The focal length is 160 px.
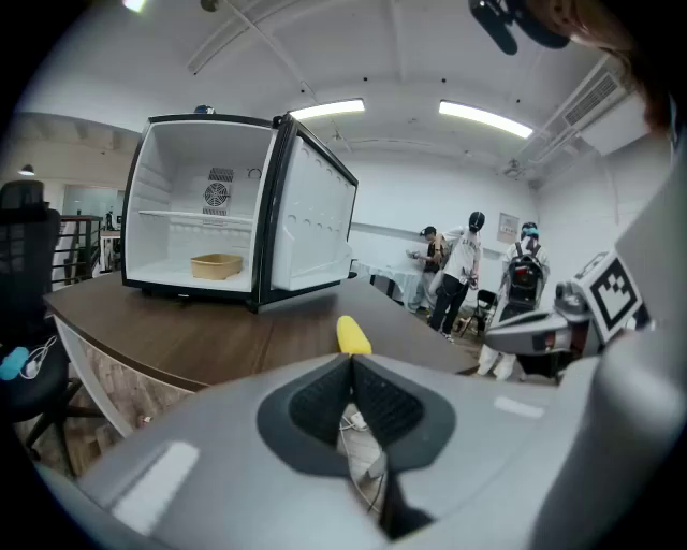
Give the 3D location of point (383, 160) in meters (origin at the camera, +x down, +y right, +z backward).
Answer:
(-2.367, 0.775, -2.906)

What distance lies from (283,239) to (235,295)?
198mm

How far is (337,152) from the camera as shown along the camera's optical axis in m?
3.158

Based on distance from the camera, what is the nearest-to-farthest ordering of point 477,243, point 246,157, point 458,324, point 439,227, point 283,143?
point 283,143 → point 246,157 → point 477,243 → point 458,324 → point 439,227

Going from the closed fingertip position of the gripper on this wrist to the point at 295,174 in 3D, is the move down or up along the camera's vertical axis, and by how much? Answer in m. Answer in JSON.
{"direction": "up", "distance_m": 0.301}

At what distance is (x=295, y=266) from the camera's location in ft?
1.494

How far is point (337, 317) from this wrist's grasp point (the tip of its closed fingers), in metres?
0.356

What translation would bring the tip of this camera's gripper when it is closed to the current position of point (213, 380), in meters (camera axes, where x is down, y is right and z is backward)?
(0.097, -0.196, -0.055)

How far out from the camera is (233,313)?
1.158 feet

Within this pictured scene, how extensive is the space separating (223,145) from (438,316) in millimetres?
2379

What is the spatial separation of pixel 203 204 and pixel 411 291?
2.545m

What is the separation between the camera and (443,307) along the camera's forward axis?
182.8 cm

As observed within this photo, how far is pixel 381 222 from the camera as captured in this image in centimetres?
300.5

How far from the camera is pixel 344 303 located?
1.895 feet

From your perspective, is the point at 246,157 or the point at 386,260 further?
the point at 386,260

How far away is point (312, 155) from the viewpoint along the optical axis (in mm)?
390

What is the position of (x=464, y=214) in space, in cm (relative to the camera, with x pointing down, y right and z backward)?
(-114.2, 223.1, -256.3)

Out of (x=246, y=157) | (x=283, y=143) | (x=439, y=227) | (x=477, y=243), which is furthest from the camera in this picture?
(x=439, y=227)

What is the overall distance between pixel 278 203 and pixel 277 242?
0.296 ft

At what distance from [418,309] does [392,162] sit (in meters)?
2.926

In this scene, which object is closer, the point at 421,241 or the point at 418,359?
the point at 418,359

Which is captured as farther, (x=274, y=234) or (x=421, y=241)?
(x=421, y=241)

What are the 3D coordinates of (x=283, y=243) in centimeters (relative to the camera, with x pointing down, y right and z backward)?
(-7.3, -14.5, -35.9)

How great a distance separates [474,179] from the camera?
2.412m

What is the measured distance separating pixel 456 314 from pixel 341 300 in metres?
2.029

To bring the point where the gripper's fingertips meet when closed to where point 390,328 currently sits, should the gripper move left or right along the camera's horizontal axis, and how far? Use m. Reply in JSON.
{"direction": "right", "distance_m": 0.117}

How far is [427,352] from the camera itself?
1.092ft
